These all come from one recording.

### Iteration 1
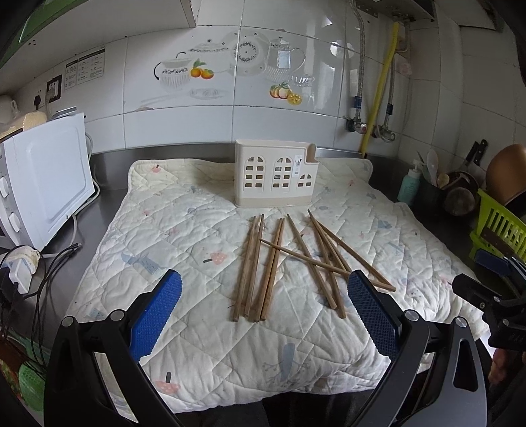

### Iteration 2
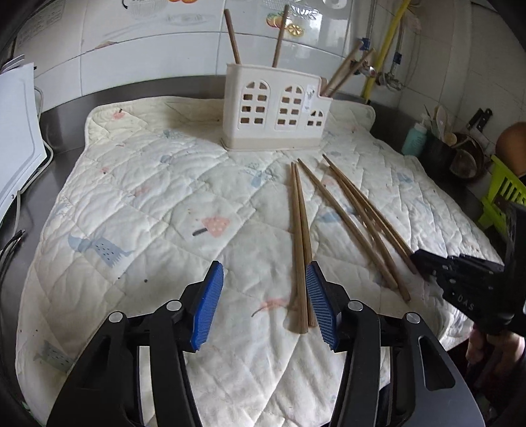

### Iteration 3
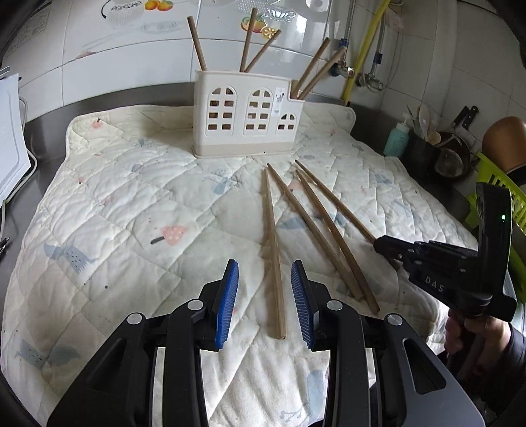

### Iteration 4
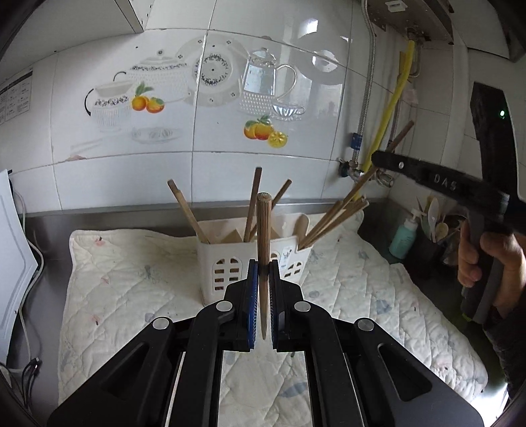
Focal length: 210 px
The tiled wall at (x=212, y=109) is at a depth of 34.6 cm.
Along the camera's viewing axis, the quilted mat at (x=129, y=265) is 35.9 cm out.
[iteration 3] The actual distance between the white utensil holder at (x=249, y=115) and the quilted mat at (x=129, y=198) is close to 21.8 cm.
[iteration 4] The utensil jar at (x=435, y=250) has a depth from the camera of 42.4 cm.
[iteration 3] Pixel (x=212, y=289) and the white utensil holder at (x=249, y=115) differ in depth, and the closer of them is pixel (x=212, y=289).
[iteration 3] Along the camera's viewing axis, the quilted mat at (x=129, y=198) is 21.7 cm out.
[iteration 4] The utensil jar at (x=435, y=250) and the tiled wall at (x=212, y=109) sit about 66.0 cm from each other.
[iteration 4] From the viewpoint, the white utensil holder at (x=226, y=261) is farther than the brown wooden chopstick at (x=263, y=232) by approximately 16.8 cm.
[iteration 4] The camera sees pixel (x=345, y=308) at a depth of 35.1 cm.
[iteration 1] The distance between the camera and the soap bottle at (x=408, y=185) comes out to 56.3 cm.
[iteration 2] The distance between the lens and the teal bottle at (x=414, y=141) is 48.3 cm.
